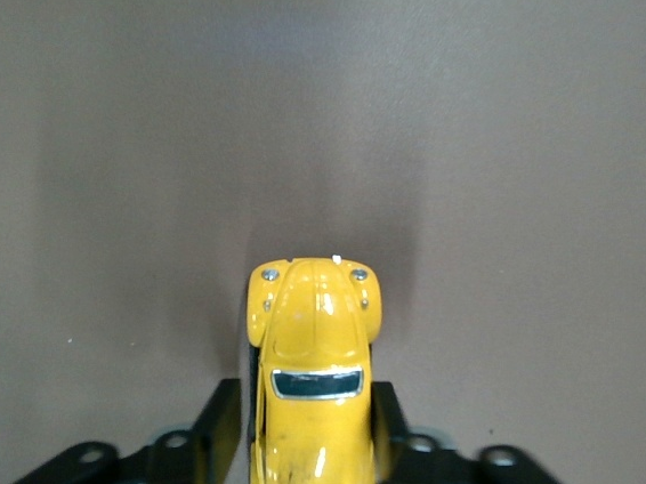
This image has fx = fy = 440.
1. Where in the image do you see the car, and how far from the camera (in m)?
(x=312, y=357), 0.131 meters
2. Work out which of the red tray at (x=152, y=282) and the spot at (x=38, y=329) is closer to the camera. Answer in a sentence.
This photo doesn't show any red tray.
